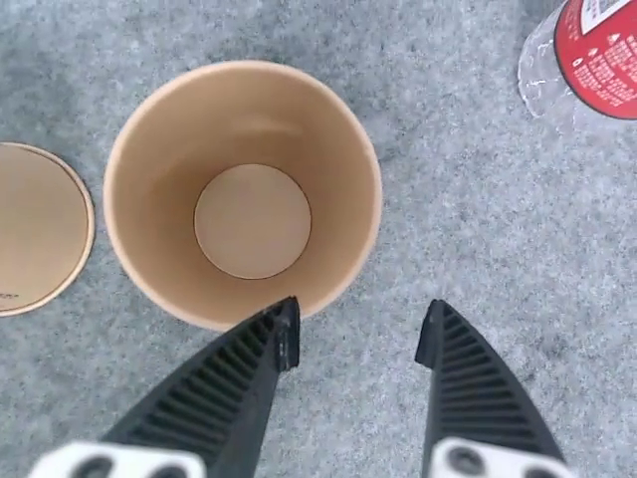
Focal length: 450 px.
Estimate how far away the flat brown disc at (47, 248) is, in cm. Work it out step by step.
Real size ~ 6.4 cm
Opposite edges: (47, 151), (47, 302)
Size in pixels = 302 - 151 = 151 px
Distance = focal length * real size / size in pixels = 450 * 6.4 / 151 = 19.1 cm
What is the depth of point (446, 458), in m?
0.075
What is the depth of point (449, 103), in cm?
20.9
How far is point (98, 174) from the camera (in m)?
0.196
